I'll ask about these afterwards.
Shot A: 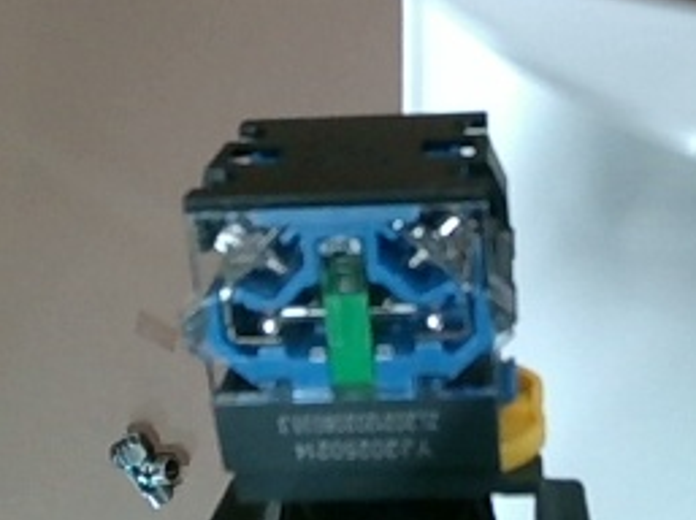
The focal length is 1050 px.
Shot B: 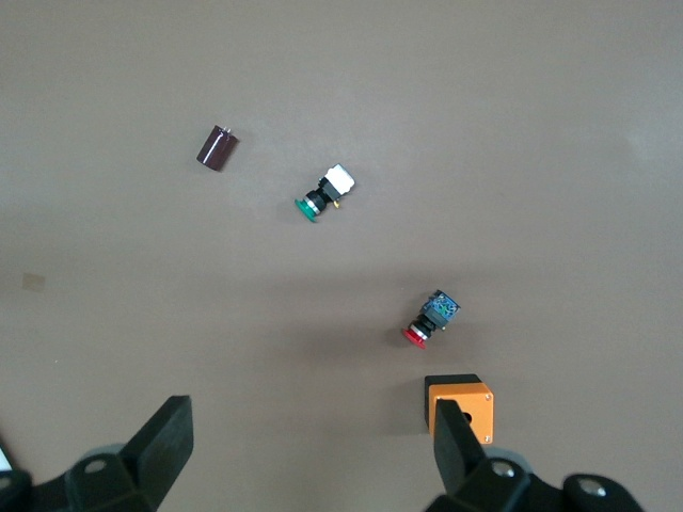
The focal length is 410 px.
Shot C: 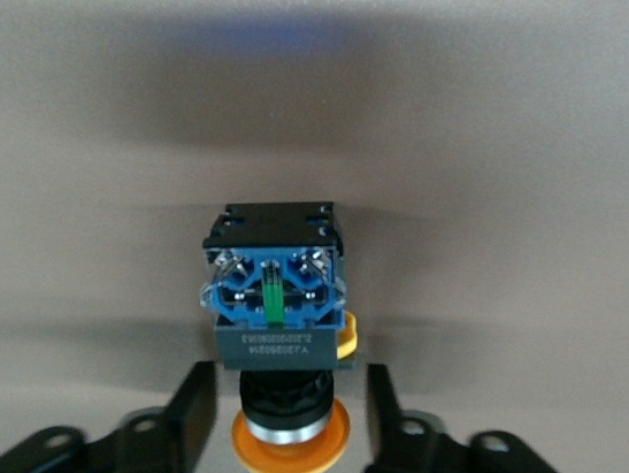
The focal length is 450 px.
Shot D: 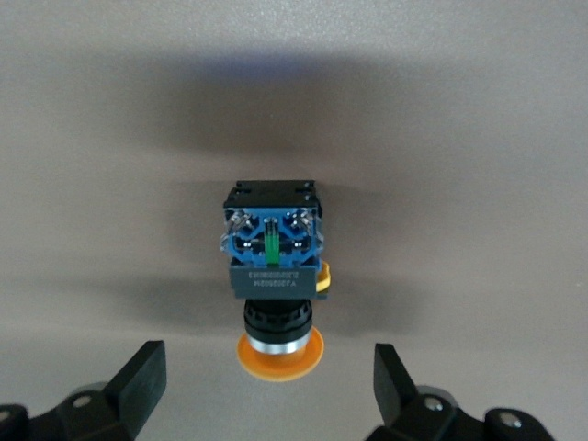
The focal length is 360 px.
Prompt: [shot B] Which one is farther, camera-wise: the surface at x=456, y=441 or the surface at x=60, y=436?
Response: The surface at x=60, y=436.

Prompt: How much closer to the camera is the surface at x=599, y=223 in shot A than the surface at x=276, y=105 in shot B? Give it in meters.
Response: 0.309 metres.

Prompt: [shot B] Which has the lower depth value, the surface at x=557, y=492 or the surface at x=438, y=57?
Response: The surface at x=557, y=492.

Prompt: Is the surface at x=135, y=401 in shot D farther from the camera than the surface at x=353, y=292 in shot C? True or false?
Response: False.

